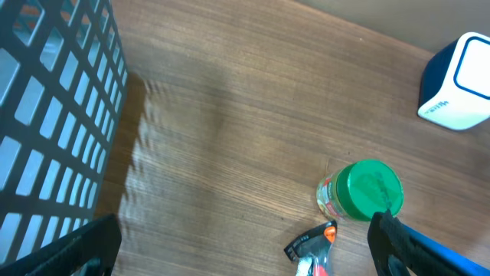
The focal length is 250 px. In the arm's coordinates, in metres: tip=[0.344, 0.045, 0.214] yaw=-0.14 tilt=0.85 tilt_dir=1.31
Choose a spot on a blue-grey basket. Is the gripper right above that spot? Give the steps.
Blue-grey basket: at (63, 71)
Spot straight below the gripper: (218, 234)
Offset right in the picture ≈ -0.118 m
Offset up in the picture ≈ 0.100 m
Picture right, in the arm's axes = (cos(yaw), sin(yaw)) = (cos(-0.14), sin(-0.14)) = (0.990, -0.140)
Picture up, in the arm's axes = (-sin(yaw), cos(yaw)) = (0.140, 0.990)
Move = offset right × picture right + offset up × picture up = -0.118 × (0.990, -0.140) + 0.100 × (0.140, 0.990) = (-0.103, 0.116) m
Target = tip + move = (0.344, 0.045) + (-0.103, 0.116) = (0.241, 0.161) m
Distance to move = √((-0.103)² + 0.116²) = 0.155 m
Lined up (within 0.02 m)? 0.155 ≥ 0.02, so no
